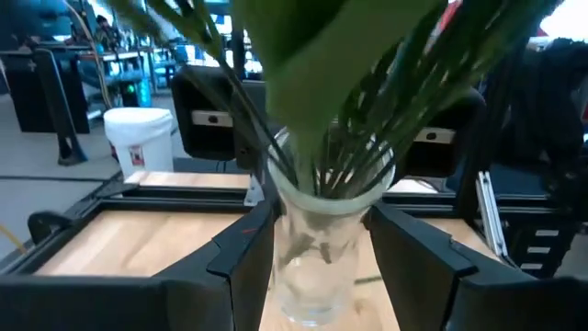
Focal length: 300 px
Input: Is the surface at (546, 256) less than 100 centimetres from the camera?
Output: Yep
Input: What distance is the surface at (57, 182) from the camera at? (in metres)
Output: Approximately 2.453 metres
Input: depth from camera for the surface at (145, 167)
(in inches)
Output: Approximately 90.4 inches
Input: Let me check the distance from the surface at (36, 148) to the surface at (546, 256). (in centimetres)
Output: Approximately 414.6 centimetres
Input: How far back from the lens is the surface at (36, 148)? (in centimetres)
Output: Approximately 311.8 centimetres
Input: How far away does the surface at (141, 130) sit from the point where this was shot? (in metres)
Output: Approximately 2.185 metres
